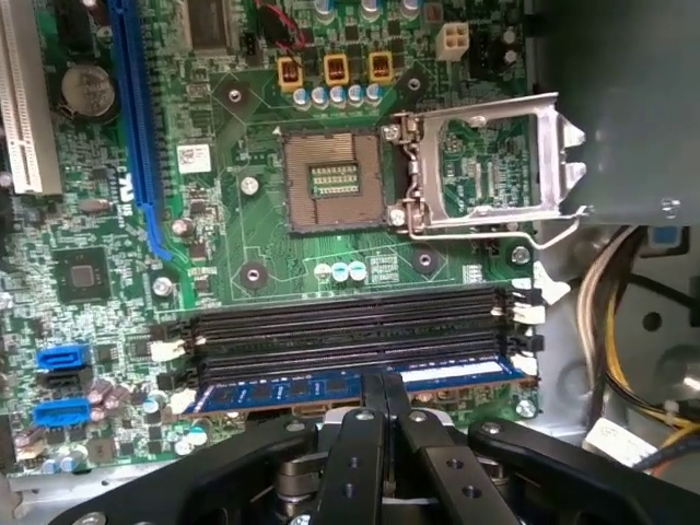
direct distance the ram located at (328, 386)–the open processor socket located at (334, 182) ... 8 cm
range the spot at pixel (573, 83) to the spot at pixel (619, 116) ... 3 cm
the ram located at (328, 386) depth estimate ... 17 cm
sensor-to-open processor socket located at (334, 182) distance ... 18 cm
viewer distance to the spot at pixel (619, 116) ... 14 cm
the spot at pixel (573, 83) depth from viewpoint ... 17 cm
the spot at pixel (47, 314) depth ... 18 cm
